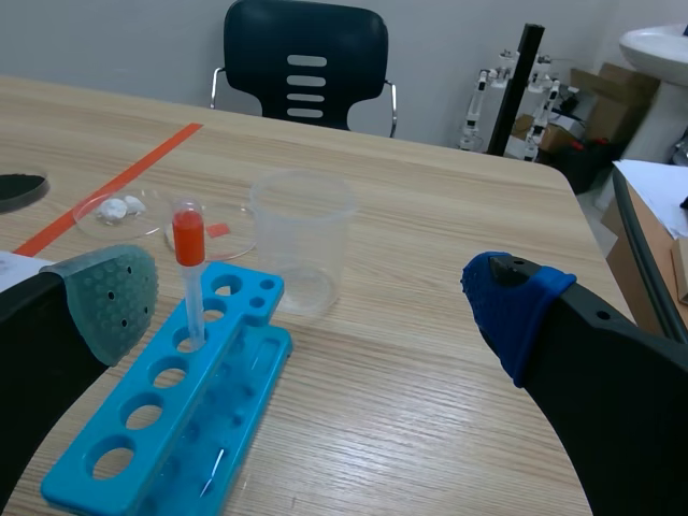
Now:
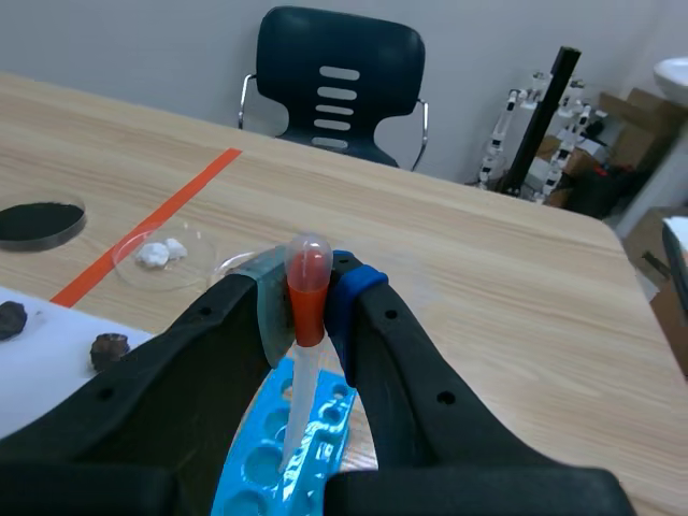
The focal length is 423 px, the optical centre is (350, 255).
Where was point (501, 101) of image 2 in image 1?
[472, 82]
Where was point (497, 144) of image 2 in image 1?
[472, 125]
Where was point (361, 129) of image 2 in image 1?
[334, 115]
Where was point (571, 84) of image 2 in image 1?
[538, 60]
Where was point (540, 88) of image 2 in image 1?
[509, 66]
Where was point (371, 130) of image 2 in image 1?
[343, 115]
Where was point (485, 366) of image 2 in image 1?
[428, 287]
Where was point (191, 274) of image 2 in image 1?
[149, 225]
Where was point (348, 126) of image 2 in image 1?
[321, 113]
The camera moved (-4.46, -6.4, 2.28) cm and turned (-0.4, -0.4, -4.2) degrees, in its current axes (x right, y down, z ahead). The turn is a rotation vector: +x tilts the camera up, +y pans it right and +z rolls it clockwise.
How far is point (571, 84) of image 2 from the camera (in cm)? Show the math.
Same point in image 1: (538, 60)
Lens distortion: small
Without the rotation = (538, 60) rotated by (0.4, 0.4, 4.2) degrees = (556, 70)
Shift in x = 556 - 571 = -15 px
Pixels from centre = 556 - 350 = 206 px
Depth = (focal length * move right - pixels from centre * move ahead) / shift = (423 * (-4.46) - 206 * 2.28) / (-15) = (-1886.58 - 469.68) / (-15) = -2356.26 / (-15) = 157.1 cm
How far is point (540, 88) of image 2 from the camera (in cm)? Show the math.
Same point in image 1: (509, 66)
Lens distortion: small
Without the rotation = (509, 66) rotated by (0.4, 0.4, 4.2) degrees = (526, 74)
Shift in x = 526 - 540 = -14 px
Pixels from centre = 526 - 350 = 176 px
Depth = (focal length * move right - pixels from centre * move ahead) / shift = (423 * (-4.46) - 176 * 2.28) / (-14) = (-1886.58 - 401.28) / (-14) = -2287.86 / (-14) = 163.4 cm
